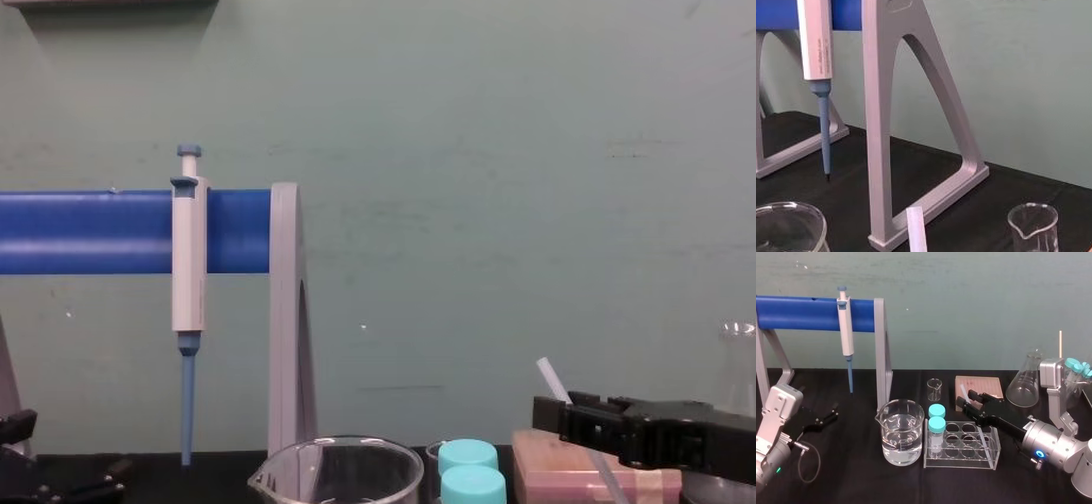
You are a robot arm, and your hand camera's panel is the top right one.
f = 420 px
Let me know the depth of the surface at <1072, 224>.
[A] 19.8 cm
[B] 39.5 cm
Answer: [B] 39.5 cm
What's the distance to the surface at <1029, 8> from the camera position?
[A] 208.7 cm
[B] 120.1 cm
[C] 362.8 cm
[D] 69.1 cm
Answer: [D] 69.1 cm
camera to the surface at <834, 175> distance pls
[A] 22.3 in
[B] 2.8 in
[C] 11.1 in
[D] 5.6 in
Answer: [A] 22.3 in
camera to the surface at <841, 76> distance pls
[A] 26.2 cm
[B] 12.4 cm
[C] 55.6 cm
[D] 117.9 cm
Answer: [D] 117.9 cm
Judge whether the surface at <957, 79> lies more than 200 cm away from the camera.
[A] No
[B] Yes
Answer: [A] No
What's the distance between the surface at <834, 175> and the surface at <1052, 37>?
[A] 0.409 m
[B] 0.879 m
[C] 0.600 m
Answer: [A] 0.409 m
